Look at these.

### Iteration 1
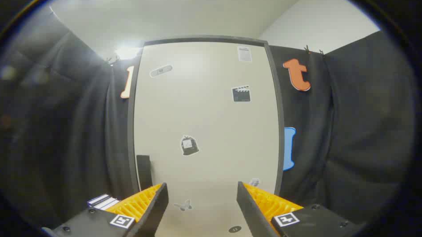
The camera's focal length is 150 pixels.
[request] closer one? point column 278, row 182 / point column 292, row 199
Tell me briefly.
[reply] The nearer one is point column 278, row 182.

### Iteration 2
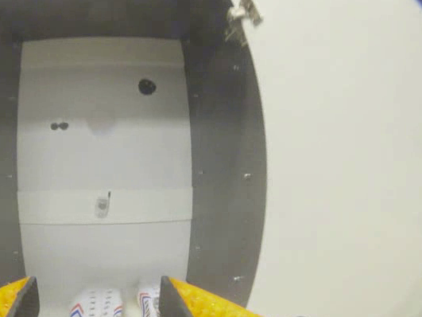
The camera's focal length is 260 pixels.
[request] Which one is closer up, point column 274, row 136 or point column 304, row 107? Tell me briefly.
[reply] It looks like point column 304, row 107 is nearer.
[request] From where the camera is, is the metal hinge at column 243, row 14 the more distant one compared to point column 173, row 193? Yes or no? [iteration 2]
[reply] No

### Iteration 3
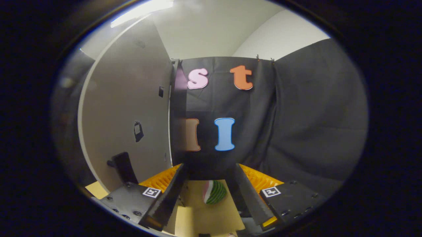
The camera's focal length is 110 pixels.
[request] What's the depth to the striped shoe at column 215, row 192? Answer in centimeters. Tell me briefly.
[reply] It's 54.0 cm away.
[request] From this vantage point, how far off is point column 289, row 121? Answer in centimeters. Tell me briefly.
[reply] Point column 289, row 121 sits about 58.4 cm away.
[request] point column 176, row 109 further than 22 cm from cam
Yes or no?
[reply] Yes
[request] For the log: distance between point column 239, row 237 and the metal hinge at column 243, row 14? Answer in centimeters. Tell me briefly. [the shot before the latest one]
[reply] Looks like 30.6 cm.

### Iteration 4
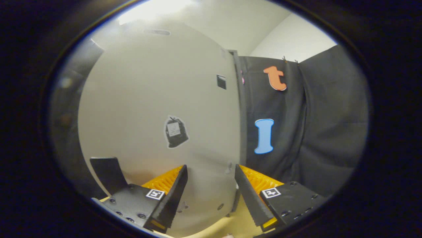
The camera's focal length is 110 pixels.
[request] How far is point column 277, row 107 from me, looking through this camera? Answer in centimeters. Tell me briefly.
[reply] Maybe 65.6 cm.
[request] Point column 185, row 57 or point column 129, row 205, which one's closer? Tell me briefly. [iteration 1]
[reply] Point column 129, row 205, by the look of it.
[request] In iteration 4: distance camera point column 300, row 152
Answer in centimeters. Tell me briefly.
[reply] 62.0 cm from the camera.
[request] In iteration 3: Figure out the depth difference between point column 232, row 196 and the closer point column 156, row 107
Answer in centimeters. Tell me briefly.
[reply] About 32.5 cm further away.
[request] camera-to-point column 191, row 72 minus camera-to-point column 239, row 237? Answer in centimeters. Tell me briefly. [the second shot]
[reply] Point column 191, row 72 is 16.2 cm farther back.
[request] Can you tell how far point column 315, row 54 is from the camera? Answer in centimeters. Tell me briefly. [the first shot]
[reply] 72.3 cm.
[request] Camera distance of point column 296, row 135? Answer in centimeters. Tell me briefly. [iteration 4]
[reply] It's about 63.0 cm away.
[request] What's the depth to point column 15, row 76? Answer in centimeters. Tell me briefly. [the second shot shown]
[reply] I'd estimate 37.3 cm.
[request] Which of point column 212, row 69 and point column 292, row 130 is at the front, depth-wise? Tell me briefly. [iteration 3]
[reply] Point column 292, row 130, I think.
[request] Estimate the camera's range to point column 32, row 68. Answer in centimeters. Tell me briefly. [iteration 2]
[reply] It's roughly 41.4 cm from the lens.
